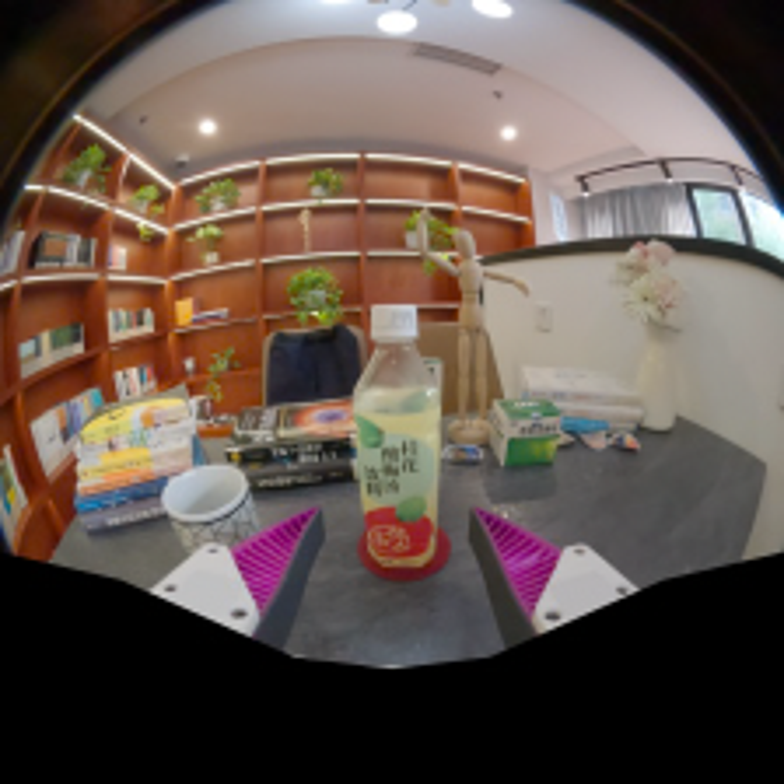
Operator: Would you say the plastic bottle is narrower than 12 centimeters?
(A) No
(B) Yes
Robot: B
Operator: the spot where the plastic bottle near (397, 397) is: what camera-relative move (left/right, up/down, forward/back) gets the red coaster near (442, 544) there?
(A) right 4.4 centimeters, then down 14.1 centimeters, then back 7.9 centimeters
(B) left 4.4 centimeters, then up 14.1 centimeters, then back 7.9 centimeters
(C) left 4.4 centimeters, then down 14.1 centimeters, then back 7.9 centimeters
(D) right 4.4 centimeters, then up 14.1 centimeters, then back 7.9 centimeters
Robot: B
